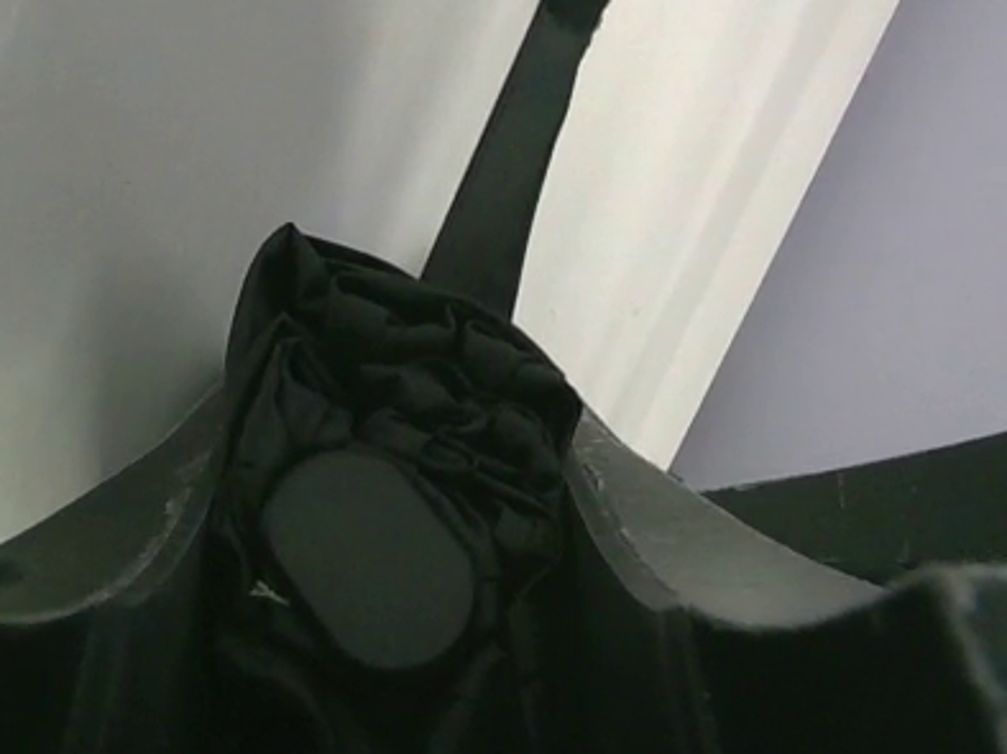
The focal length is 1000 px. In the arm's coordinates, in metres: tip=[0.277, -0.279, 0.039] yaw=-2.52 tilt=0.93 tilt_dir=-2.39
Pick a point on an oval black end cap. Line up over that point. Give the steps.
Oval black end cap: at (369, 555)
Where the gripper would land: (207, 282)
Offset right in the image ~ -0.038 m (measured parallel to the ground, though from here the point appears right of the landing spot)
Offset up in the image ~ 0.032 m (measured parallel to the ground, though from here the point appears below the landing spot)
Image right, in the arm's axes = (cos(yaw), sin(yaw)) = (cos(-2.52), sin(-2.52)) = (-0.813, -0.582)
Image up, in the arm's axes = (-sin(yaw), cos(yaw)) = (0.582, -0.813)
Move = offset right * image right + offset up * image up = -0.038 * (-0.813, -0.582) + 0.032 * (0.582, -0.813) = (0.050, -0.004) m
Goal = tip + move = (0.277, -0.279) + (0.050, -0.004) = (0.327, -0.283) m
Length of the move = sqrt(0.050**2 + (-0.004)**2) = 0.050 m
Lined up already (within 0.02 m)? 0.050 >= 0.02, so no
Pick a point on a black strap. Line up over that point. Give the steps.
Black strap: at (545, 98)
Where the gripper would land: (207, 282)
Offset right in the image ~ 0.110 m
Offset up in the image ~ -0.023 m (measured parallel to the ground, though from here the point appears above the landing spot)
Image right, in the arm's axes = (cos(yaw), sin(yaw)) = (cos(-2.52), sin(-2.52)) = (-0.813, -0.582)
Image up, in the arm's axes = (-sin(yaw), cos(yaw)) = (0.582, -0.813)
Move = offset right * image right + offset up * image up = 0.110 * (-0.813, -0.582) + (-0.023) * (0.582, -0.813) = (-0.103, -0.045) m
Goal = tip + move = (0.277, -0.279) + (-0.103, -0.045) = (0.174, -0.324) m
Length of the move = sqrt((-0.103)**2 + (-0.045)**2) = 0.112 m
Lined up already (within 0.02 m)? 0.112 >= 0.02, so no
